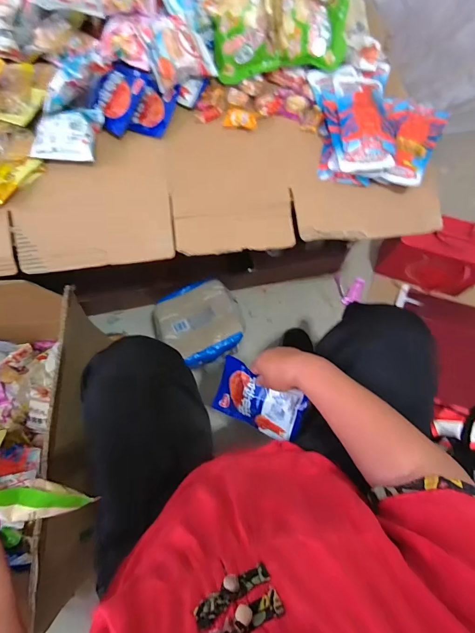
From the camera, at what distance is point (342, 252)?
3.320ft

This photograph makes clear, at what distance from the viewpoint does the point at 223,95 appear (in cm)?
71.3

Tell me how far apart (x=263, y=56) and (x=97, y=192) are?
423 mm

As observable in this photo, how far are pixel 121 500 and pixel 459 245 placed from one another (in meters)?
0.947

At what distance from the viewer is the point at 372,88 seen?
2.319 ft

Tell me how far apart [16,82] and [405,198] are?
73.6 cm

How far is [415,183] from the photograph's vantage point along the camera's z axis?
65.0 centimetres

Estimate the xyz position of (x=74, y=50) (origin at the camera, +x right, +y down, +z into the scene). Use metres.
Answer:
(-0.320, -0.522, 0.707)

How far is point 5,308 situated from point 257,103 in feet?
2.648

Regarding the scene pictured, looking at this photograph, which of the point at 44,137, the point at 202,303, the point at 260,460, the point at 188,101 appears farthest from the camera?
the point at 202,303

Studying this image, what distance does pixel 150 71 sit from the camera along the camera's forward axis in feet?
2.260

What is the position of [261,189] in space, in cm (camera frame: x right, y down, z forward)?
(4.7, -24.2, 68.5)

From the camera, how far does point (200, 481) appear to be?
0.494 m

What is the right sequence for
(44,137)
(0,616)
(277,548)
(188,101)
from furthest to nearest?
(188,101) > (44,137) > (0,616) > (277,548)

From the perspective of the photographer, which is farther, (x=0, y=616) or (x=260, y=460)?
(x=260, y=460)

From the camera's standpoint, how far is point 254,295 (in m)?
1.094

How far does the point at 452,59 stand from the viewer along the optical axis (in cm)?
101.9

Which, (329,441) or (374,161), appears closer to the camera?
(329,441)

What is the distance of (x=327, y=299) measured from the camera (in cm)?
110.4

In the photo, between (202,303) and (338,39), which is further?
(202,303)

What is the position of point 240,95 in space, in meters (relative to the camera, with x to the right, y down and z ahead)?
(0.007, -0.440, 0.717)

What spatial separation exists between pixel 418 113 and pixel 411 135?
0.056 meters

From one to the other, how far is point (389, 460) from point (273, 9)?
83.5 centimetres
